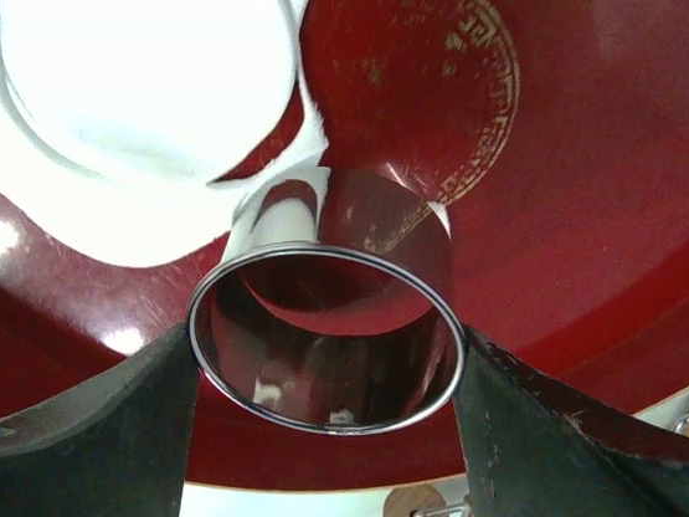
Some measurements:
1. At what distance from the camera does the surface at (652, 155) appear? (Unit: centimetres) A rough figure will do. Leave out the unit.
16
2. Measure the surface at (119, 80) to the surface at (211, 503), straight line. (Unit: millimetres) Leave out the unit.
219
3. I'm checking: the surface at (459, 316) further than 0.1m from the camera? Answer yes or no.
yes
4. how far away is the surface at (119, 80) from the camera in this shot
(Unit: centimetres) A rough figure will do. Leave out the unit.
12
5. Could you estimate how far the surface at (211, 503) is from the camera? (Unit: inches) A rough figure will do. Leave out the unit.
10
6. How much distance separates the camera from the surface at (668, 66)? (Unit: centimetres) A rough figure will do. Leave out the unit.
14
